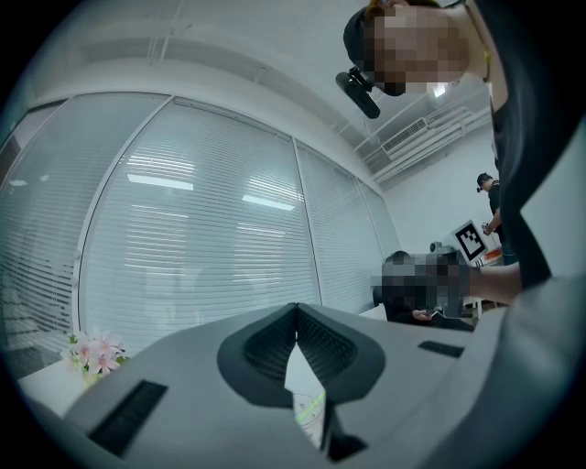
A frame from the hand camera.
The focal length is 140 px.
Q: Tell me if the spot at pixel x=299, y=199 is beyond 50 cm from the camera.
A: yes
Q: Say the depth of the spot at pixel x=244, y=270. I need it in centimetres.
A: 56.6
Q: For my depth test, please say which of the spot at pixel x=225, y=298 and the spot at pixel x=213, y=138 is the farther object.
A: spot at pixel x=213, y=138
Q: Using depth, how far is the spot at pixel x=299, y=199 from the spot at pixel x=295, y=290? I need it in centimetres.
A: 58.9
Q: Camera distance of the spot at pixel x=295, y=290? I need it in centimetres.
A: 67.1
Q: If I'm looking through this camera, how far away is the spot at pixel x=209, y=154? I need it in centimetres.
A: 63.4
